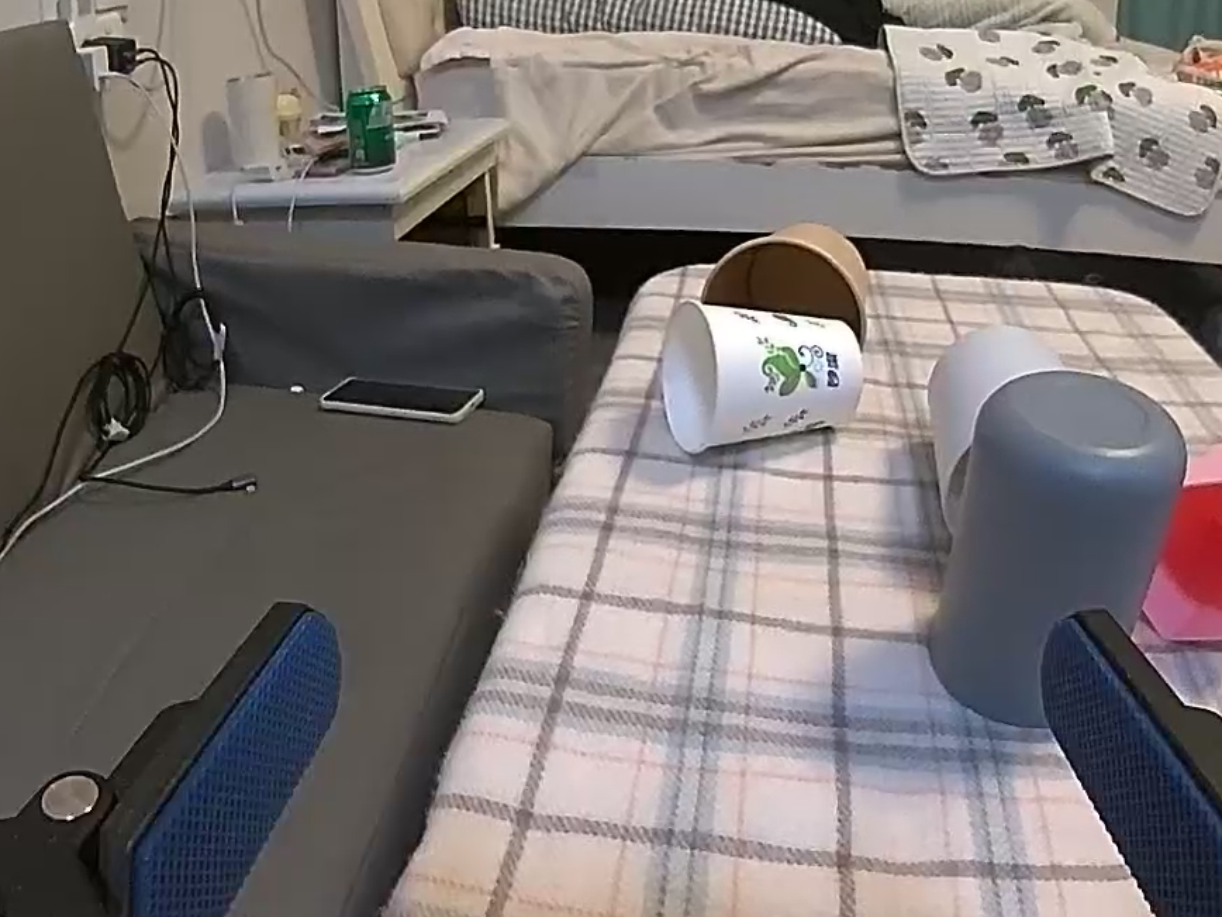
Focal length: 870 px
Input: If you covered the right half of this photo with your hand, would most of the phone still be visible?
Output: Yes.
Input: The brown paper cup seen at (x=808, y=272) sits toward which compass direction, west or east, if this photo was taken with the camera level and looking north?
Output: East.
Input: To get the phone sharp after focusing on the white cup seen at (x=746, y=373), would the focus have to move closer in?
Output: No.
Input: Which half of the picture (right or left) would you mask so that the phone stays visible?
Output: Right.
